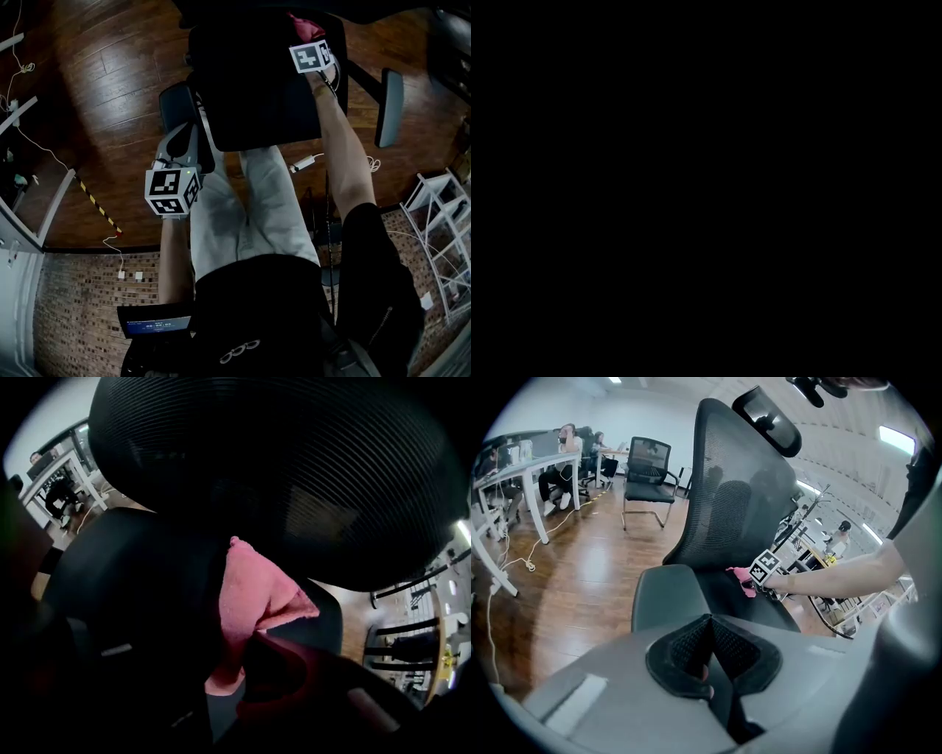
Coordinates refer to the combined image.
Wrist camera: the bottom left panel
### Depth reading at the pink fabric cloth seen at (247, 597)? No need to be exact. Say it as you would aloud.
nine centimetres

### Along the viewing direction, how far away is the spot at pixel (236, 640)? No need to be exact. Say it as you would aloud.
eight centimetres

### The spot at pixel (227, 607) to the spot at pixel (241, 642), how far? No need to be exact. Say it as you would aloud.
three centimetres

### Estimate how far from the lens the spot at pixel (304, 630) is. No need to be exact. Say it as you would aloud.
nine centimetres

